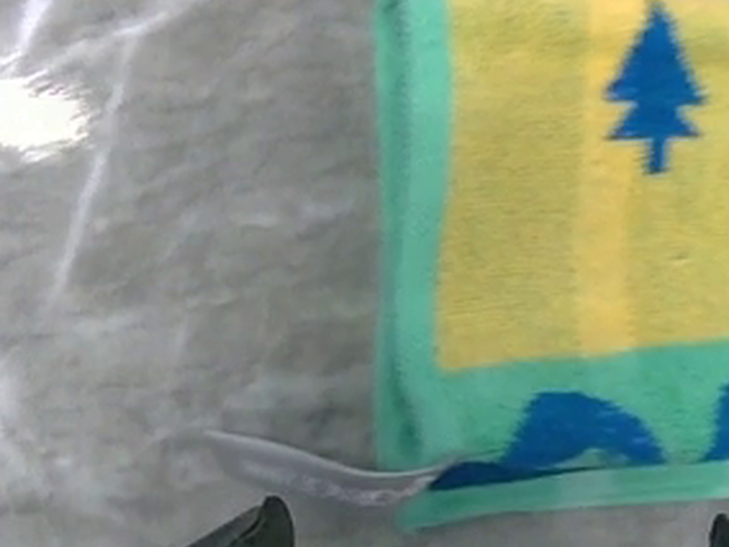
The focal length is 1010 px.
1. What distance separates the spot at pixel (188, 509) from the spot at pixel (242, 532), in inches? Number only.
4.2
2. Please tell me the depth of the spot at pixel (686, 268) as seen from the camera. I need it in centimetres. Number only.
24.6
